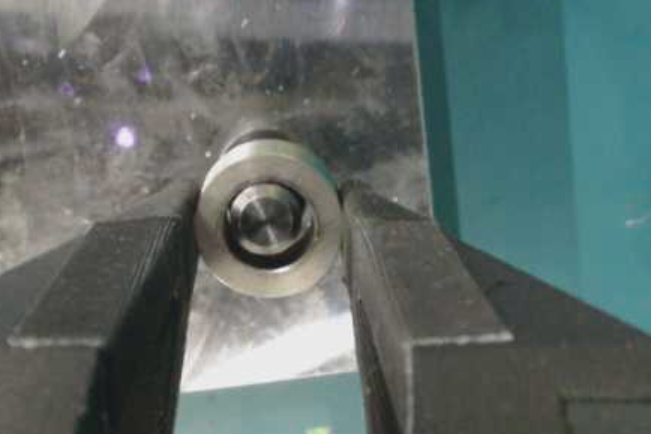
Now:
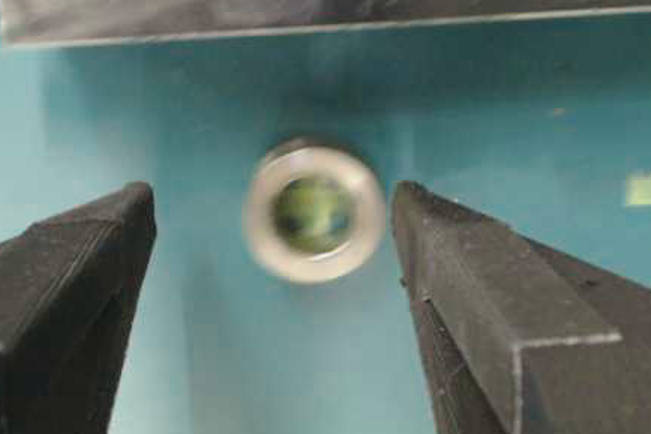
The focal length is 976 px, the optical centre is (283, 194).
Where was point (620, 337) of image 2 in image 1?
on the gripper
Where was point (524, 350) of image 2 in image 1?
on the gripper
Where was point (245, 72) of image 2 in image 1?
out of view
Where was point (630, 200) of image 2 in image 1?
out of view
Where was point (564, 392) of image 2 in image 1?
on the gripper
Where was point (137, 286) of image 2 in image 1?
on the gripper
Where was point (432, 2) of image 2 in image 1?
hidden
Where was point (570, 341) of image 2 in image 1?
on the gripper
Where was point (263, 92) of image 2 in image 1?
hidden
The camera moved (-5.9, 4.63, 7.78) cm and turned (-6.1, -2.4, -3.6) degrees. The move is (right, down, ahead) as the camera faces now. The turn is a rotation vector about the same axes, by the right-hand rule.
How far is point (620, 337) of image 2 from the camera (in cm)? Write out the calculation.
In image 1: it moves with the camera, so can't triangulate
Estimated depth ≈ 9.2 cm
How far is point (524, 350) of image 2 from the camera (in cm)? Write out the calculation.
In image 1: it moves with the camera, so can't triangulate
Estimated depth ≈ 9.2 cm
